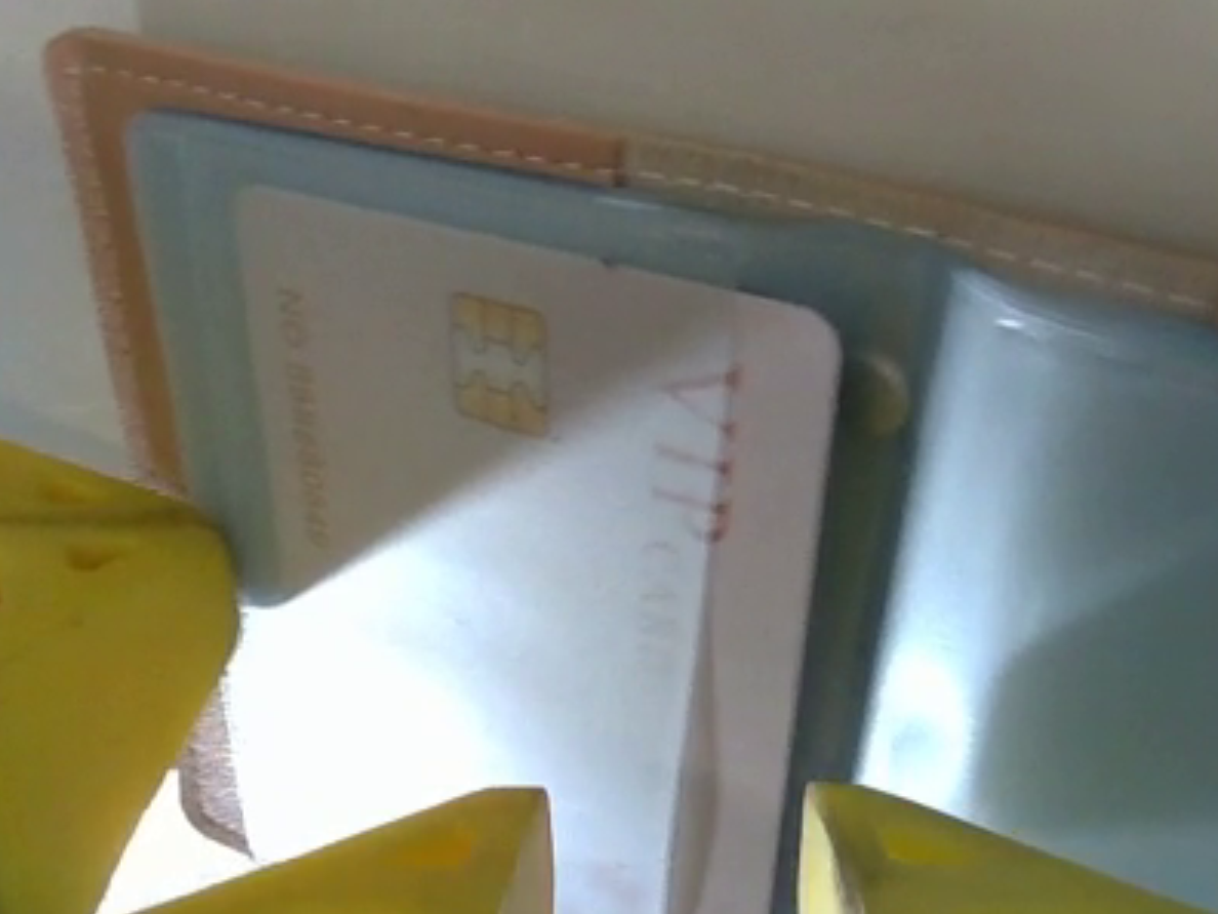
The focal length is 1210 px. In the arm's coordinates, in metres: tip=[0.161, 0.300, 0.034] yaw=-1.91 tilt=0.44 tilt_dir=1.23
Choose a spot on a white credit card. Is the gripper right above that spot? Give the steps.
White credit card: pixel (527, 438)
Where the gripper would land: (735, 755)
Gap right in the image ≈ -0.020 m
Gap up in the image ≈ 0.026 m
Image right, in the arm's axes = (cos(yaw), sin(yaw)) = (cos(-1.91), sin(-1.91)) = (-0.333, -0.943)
Image up, in the arm's axes = (-sin(yaw), cos(yaw)) = (0.943, -0.333)
Move = gap right × image right + gap up × image up = -0.020 × (-0.333, -0.943) + 0.026 × (0.943, -0.333) = (0.031, 0.010) m
Goal = tip + move = (0.161, 0.300) + (0.031, 0.010) = (0.192, 0.310) m
Length of the move = √(0.031² + 0.010²) = 0.033 m
Lined up (within 0.02 m)? 0.033 ≥ 0.02, so no
